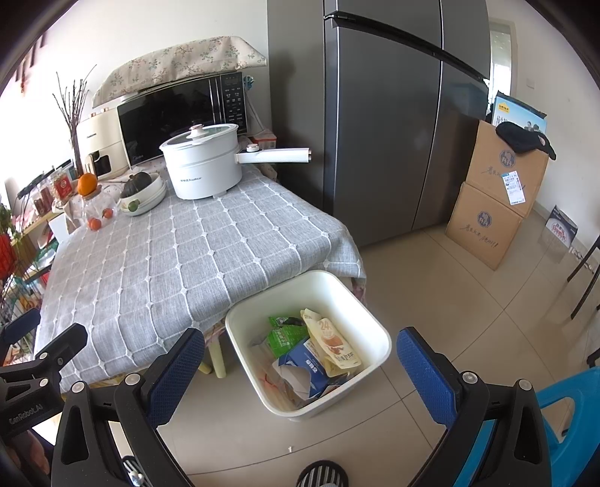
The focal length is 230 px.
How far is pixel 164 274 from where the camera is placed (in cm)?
38.8

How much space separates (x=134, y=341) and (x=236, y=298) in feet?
0.654

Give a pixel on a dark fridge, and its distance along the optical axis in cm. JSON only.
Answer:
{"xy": [394, 120], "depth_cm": 54.7}

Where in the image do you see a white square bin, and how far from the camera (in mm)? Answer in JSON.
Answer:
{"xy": [371, 330], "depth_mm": 376}

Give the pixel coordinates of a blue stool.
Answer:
[563, 408]

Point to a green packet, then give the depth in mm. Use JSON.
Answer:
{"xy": [283, 335], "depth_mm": 432}

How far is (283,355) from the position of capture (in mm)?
380

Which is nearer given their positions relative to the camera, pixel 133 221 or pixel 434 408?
pixel 434 408

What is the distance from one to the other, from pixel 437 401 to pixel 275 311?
40.0cm

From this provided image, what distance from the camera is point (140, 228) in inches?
20.23

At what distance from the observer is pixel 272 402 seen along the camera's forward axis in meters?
0.284

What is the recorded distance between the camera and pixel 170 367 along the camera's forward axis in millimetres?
75

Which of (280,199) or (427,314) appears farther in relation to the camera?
(427,314)

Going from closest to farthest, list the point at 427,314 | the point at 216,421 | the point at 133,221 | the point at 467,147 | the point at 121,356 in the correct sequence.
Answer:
1. the point at 121,356
2. the point at 216,421
3. the point at 133,221
4. the point at 427,314
5. the point at 467,147

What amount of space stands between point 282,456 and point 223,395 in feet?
0.710

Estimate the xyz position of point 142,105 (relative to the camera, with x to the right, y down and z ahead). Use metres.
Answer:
(-0.516, -0.511, 0.480)

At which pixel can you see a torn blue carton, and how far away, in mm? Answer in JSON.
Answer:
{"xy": [306, 369], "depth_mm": 363}

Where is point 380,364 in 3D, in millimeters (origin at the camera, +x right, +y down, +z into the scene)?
(119, 152, 310)

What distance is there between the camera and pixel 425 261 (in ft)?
2.778

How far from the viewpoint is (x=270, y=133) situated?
2.768 ft

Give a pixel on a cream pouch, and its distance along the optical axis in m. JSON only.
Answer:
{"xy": [334, 343], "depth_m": 0.441}

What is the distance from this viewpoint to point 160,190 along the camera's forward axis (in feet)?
1.917

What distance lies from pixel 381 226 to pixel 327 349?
22.07 inches
